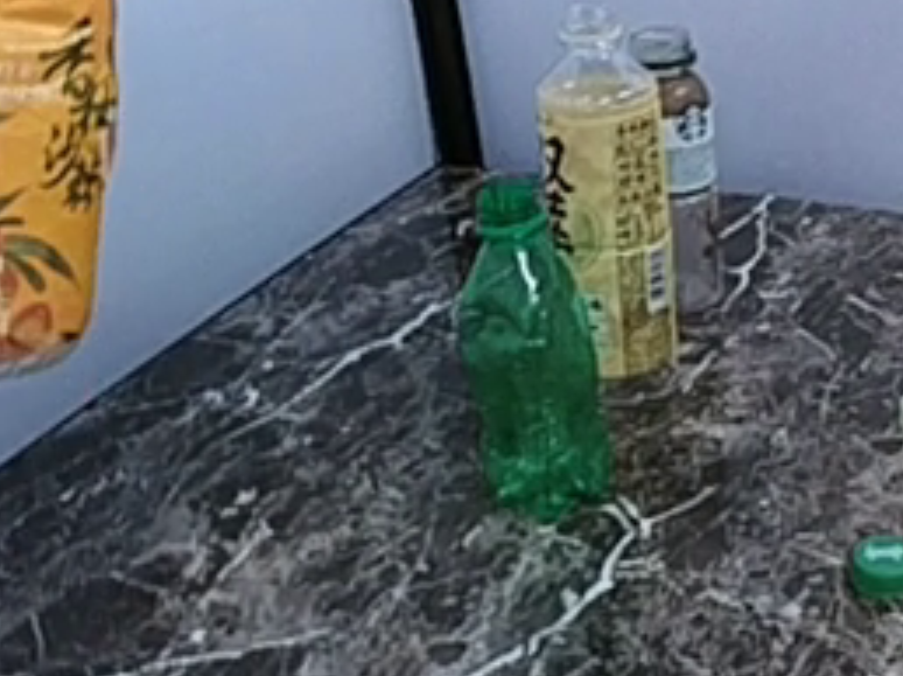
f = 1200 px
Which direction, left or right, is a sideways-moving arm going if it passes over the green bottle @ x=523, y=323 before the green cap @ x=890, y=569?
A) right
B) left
A
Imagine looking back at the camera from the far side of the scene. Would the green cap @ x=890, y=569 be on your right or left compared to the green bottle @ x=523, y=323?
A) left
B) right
A
